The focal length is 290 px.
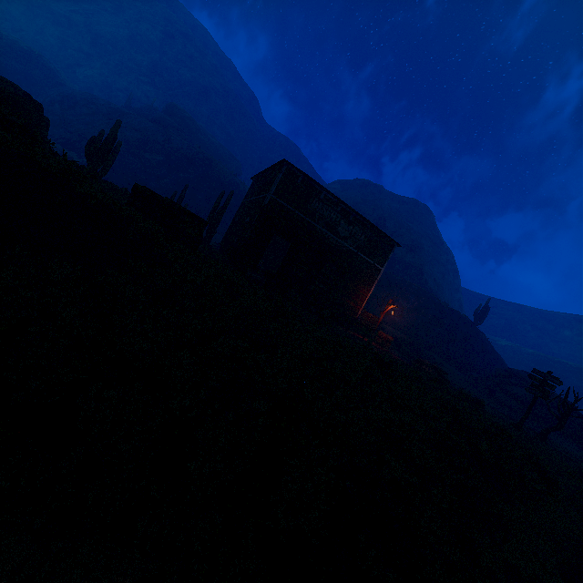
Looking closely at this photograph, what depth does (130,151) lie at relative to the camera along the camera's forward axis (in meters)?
41.2

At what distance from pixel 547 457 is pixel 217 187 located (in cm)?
4556

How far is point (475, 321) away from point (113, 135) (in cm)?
4357

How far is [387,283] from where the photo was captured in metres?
38.4

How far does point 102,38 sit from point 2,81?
8505cm

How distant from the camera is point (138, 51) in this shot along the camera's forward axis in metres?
76.6

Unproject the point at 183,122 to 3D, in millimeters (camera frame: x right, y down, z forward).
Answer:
(-19279, -30180, 52062)

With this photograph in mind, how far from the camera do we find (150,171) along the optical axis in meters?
40.7

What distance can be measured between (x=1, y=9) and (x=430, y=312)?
10091 centimetres

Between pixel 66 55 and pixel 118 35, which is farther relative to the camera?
pixel 118 35

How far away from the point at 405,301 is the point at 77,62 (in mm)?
87513

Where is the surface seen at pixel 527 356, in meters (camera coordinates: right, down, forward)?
(48.15, 13.27, 59.38)

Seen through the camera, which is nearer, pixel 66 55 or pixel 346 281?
pixel 346 281

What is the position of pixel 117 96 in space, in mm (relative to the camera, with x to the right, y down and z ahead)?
(-39216, -44157, 65875)

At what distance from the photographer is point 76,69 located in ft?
212

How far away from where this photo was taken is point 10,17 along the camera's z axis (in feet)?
199

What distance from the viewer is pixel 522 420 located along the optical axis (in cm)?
1489

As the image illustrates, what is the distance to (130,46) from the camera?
7625 centimetres

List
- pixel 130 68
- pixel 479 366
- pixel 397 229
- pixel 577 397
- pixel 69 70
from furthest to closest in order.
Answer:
pixel 130 68 → pixel 69 70 → pixel 397 229 → pixel 479 366 → pixel 577 397

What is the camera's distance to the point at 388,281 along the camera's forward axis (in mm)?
38688

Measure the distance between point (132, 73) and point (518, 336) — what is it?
394ft

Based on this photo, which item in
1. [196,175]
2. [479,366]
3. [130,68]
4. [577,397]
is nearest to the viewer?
[577,397]

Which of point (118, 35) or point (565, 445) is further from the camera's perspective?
point (118, 35)
